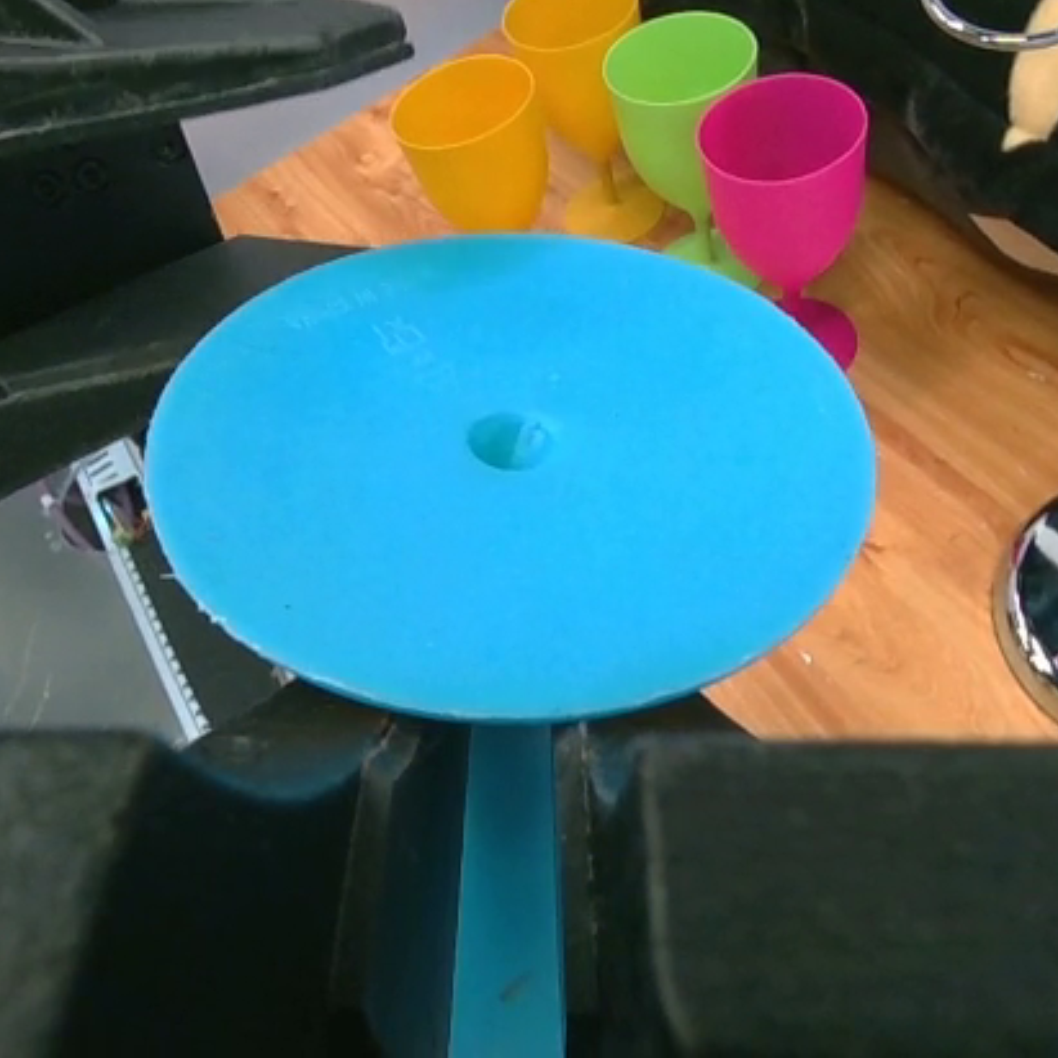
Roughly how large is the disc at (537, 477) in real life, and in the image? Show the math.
Physical size ~ 7.1 cm
Opposite edges: (148, 477), (873, 477)
Size in pixels = 873 - 148 = 725 px
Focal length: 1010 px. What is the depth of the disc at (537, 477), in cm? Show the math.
Distance = focal length * physical size / size in pixels = 1010 * 7.1 / 725 = 9.9 cm
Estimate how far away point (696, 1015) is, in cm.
2.9
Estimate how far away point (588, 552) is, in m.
0.094
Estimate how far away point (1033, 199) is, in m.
0.480
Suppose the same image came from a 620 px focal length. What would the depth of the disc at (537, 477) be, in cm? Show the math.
Distance = focal length * physical size / size in pixels = 620 * 7.1 / 725 = 6.1 cm
